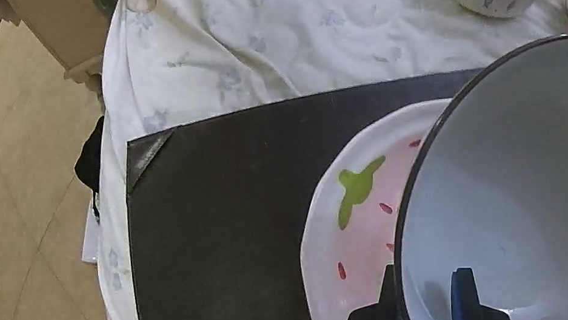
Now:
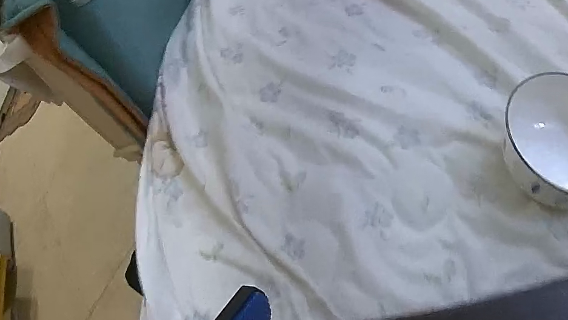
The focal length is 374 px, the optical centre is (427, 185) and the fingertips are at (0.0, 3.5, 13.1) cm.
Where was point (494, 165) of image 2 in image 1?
out of view
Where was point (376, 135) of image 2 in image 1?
out of view
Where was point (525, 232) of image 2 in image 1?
[460, 27]
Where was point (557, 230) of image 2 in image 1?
[488, 31]
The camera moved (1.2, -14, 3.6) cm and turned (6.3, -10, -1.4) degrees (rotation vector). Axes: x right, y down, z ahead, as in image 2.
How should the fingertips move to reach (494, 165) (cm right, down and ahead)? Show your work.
Same point in image 1: out of view, so can't triangulate
Estimated depth ≈ 31.1 cm
Right of the camera = (x − centre x) × depth / focal length = (494 − 427) × 31.1 / 374 = 5.6 cm
Down from the camera = (y − centre y) × depth / focal length = (165 − 185) × 31.1 / 374 = -1.7 cm
From the fingertips = (right, down, depth) − fingertips = (5.6, -1.7, 31.1) − (0.0, 3.5, 13.1) = (5.6, -5.2, 18.0) cm
Between the fingers? no
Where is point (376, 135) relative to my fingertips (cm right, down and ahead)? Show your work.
Same point in image 1: out of view, so can't triangulate
Estimated depth ≈ 32.1 cm
Right of the camera = (x − centre x) × depth / focal length = (376 − 427) × 32.1 / 374 = -4.4 cm
Down from the camera = (y − centre y) × depth / focal length = (135 − 185) × 32.1 / 374 = -4.3 cm
From the fingertips = (right, down, depth) − fingertips = (-4.4, -4.3, 32.1) − (0.0, 3.5, 13.1) = (-4.4, -7.8, 19.0) cm
Between the fingers? no
